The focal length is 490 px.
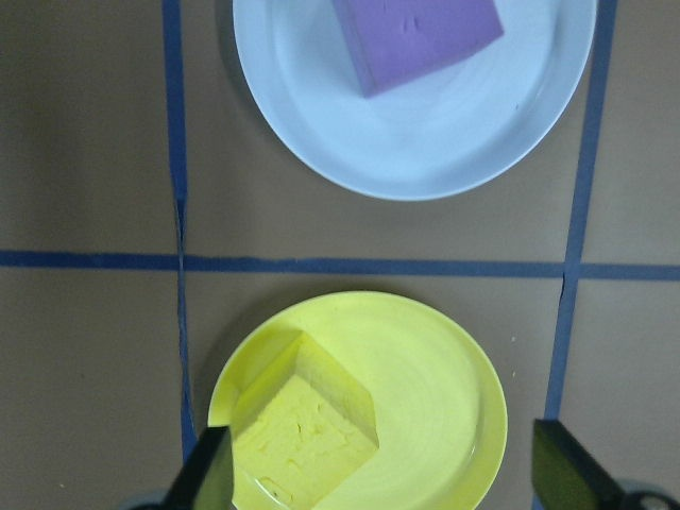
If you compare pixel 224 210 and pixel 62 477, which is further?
pixel 62 477

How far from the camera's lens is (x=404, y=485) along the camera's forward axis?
0.358 m

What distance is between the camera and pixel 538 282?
33.2 cm

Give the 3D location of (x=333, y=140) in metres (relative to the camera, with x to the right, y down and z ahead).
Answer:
(-0.007, -0.069, 0.301)

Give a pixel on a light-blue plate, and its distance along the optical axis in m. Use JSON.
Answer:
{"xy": [426, 139], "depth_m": 0.302}

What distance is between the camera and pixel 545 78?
294 mm

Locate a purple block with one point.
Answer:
(415, 37)

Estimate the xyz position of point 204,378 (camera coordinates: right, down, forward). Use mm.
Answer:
(-97, 86, 339)

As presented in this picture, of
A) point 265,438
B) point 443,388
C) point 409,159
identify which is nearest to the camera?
point 265,438

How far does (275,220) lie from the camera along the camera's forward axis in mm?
317

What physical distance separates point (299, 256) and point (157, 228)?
91 millimetres

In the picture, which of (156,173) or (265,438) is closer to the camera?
(265,438)

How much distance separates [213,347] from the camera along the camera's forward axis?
335mm

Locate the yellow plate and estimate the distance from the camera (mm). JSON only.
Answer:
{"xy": [426, 394], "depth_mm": 341}

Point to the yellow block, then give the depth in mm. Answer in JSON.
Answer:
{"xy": [303, 430], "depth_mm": 267}

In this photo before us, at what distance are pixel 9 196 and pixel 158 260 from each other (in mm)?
98

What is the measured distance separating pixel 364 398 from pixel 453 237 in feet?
0.397

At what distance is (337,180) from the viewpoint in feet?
0.970

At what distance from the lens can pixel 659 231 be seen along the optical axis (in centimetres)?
32.7

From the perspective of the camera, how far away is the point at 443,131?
301 millimetres

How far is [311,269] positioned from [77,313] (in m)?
0.159
